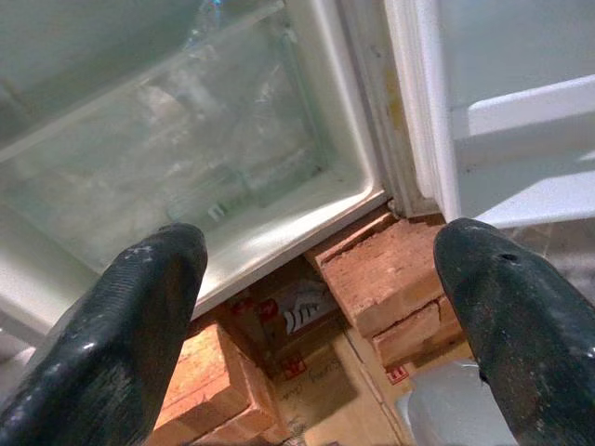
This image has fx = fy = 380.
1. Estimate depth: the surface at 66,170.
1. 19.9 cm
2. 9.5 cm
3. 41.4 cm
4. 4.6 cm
3. 41.4 cm
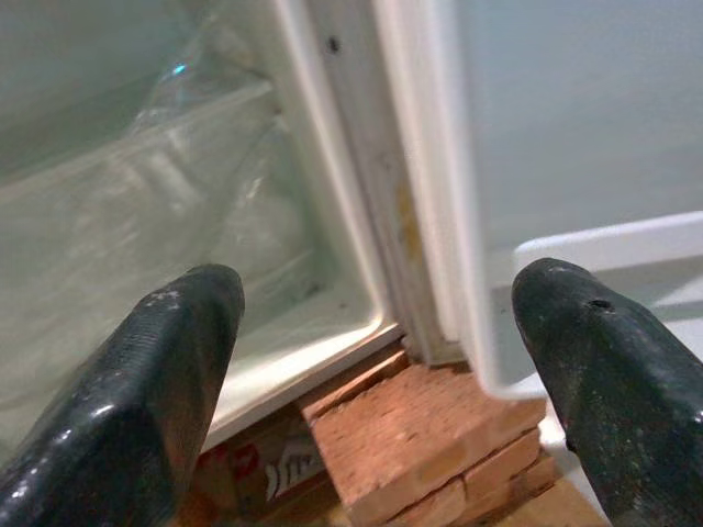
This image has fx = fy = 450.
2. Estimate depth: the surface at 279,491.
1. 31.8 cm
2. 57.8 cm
2. 57.8 cm
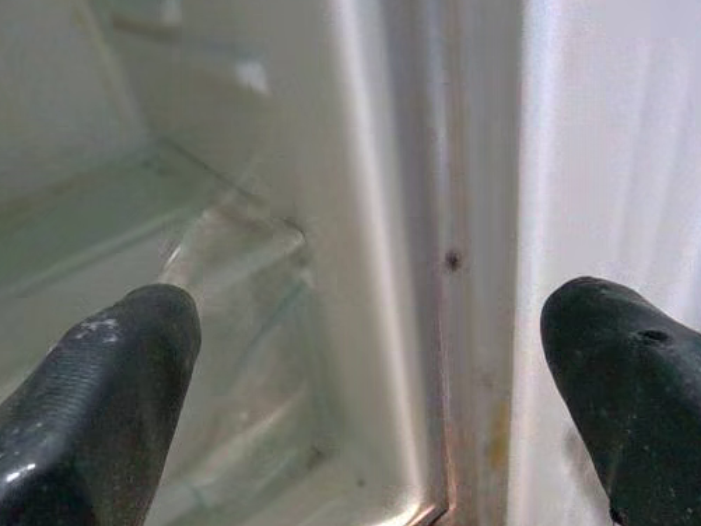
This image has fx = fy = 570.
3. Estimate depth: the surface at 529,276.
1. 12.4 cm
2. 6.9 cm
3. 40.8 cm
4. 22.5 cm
4. 22.5 cm
